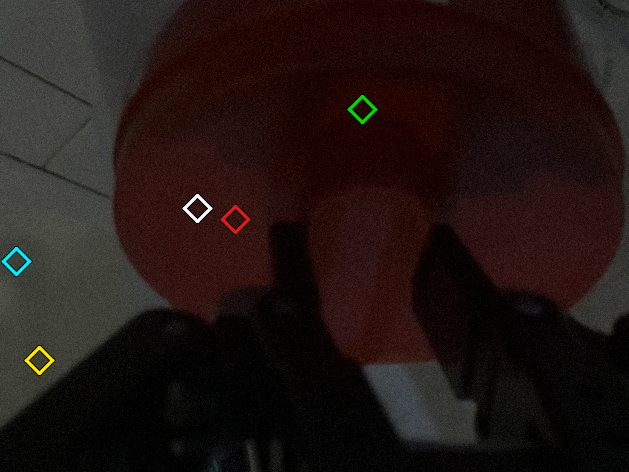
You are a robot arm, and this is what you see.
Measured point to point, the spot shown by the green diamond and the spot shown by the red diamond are 0.042m apart.
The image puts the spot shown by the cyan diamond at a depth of 0.802m.
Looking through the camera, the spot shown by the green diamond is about 0.147m away.
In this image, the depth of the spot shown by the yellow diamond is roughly 0.786m.
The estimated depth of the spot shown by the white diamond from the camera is 0.168m.
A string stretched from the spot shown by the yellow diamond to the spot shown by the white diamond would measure 0.688m.
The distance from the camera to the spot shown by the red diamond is 0.172m.
